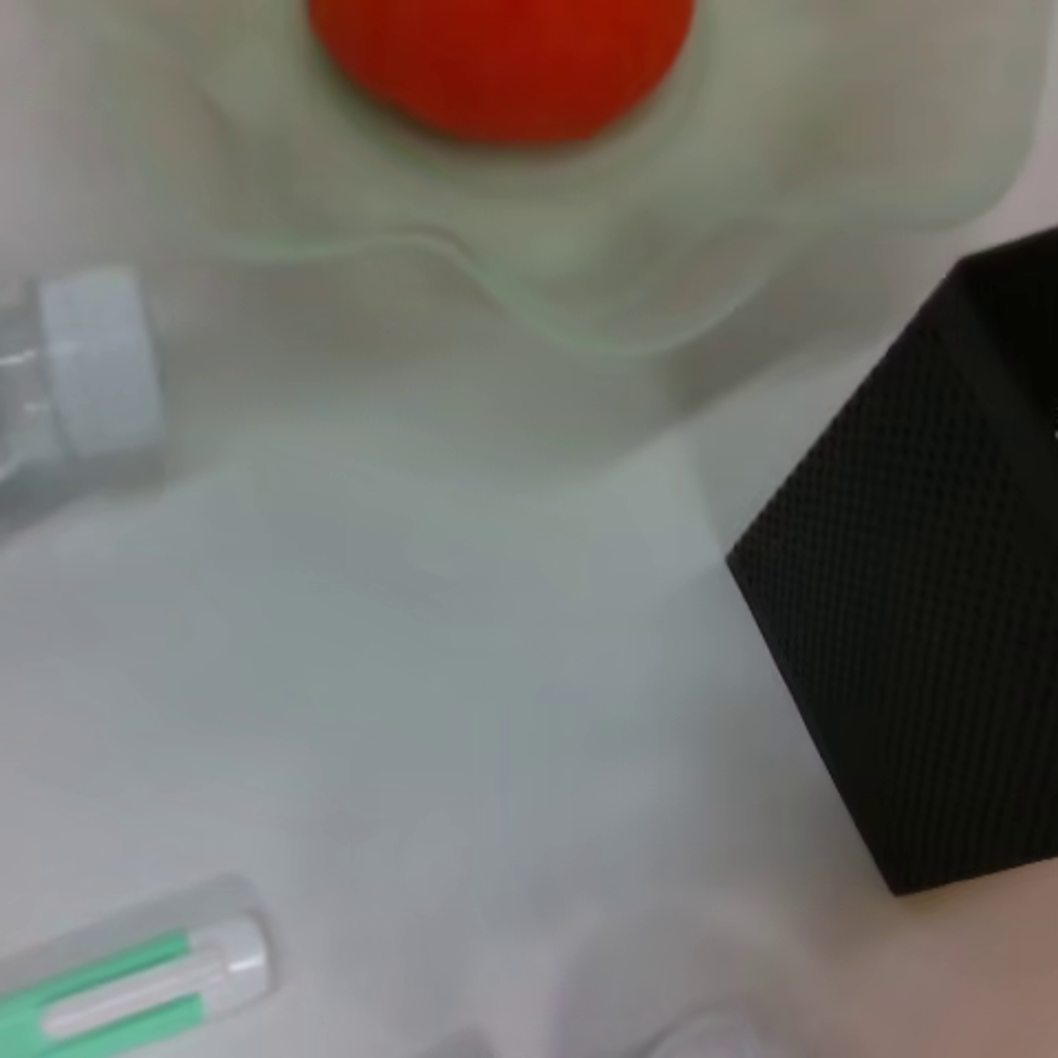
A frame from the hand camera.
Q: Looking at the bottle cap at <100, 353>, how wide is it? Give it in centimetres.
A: 1.8 centimetres
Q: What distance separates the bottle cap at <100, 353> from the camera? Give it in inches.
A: 9.2 inches
